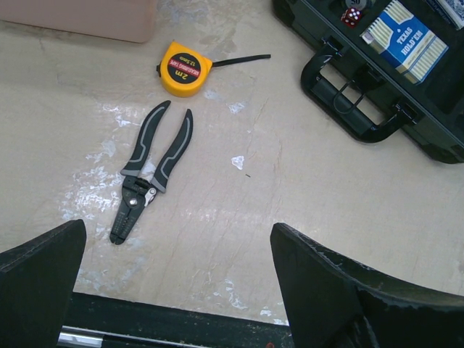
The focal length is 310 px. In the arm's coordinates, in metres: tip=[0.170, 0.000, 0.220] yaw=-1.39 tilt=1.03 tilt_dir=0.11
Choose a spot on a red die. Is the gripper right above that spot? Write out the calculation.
Red die: at (352, 14)
Going straight down, the gripper lands at: (161, 231)
Gap right in the picture: about 0.228 m
Gap up in the picture: about 0.267 m
Picture right, in the arm's axes = (cos(yaw), sin(yaw)) = (cos(-1.39), sin(-1.39)) = (0.180, -0.984)
Picture up, in the arm's axes = (-sin(yaw), cos(yaw)) = (0.984, 0.180)
Move = gap right * picture right + gap up * picture up = 0.228 * (0.180, -0.984) + 0.267 * (0.984, 0.180) = (0.304, -0.176) m
Target = tip + move = (0.170, 0.000) + (0.304, -0.176) = (0.474, -0.176) m
Length of the move = sqrt(0.304^2 + (-0.176)^2) = 0.351 m
Lined up (within 0.02 m)? 0.351 >= 0.02, so no
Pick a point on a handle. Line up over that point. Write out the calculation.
Handle: at (172, 155)
Going straight down, the gripper lands at: (161, 231)
Gap right in the picture: about 0.010 m
Gap up in the picture: about 0.088 m
Picture right, in the arm's axes = (cos(yaw), sin(yaw)) = (cos(-1.39), sin(-1.39)) = (0.180, -0.984)
Picture up, in the arm's axes = (-sin(yaw), cos(yaw)) = (0.984, 0.180)
Move = gap right * picture right + gap up * picture up = 0.010 * (0.180, -0.984) + 0.088 * (0.984, 0.180) = (0.088, 0.006) m
Target = tip + move = (0.170, 0.000) + (0.088, 0.006) = (0.258, 0.006) m
Length of the move = sqrt(0.088^2 + 0.006^2) = 0.088 m
Lined up before the move (within 0.02 m)? 0.088 >= 0.02, so no
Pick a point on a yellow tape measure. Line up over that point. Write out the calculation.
Yellow tape measure: at (183, 68)
Going straight down, the gripper lands at: (161, 231)
Gap right in the picture: about 0.020 m
Gap up in the picture: about 0.192 m
Picture right, in the arm's axes = (cos(yaw), sin(yaw)) = (cos(-1.39), sin(-1.39)) = (0.180, -0.984)
Picture up, in the arm's axes = (-sin(yaw), cos(yaw)) = (0.984, 0.180)
Move = gap right * picture right + gap up * picture up = 0.020 * (0.180, -0.984) + 0.192 * (0.984, 0.180) = (0.193, 0.015) m
Target = tip + move = (0.170, 0.000) + (0.193, 0.015) = (0.363, 0.015) m
Length of the move = sqrt(0.193^2 + 0.015^2) = 0.194 m
Lined up before the move (within 0.02 m)? 0.194 >= 0.02, so no
